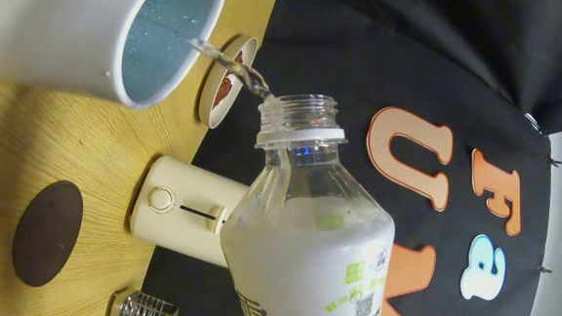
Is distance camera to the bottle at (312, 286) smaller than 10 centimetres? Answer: Yep
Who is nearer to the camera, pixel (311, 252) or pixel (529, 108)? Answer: Pixel (311, 252)
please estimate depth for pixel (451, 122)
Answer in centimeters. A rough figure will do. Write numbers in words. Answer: Seventy-nine centimetres
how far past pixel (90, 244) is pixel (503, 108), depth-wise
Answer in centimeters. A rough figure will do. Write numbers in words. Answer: Sixty-four centimetres
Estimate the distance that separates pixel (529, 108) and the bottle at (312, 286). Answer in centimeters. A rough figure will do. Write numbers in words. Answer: One hundred thirty centimetres
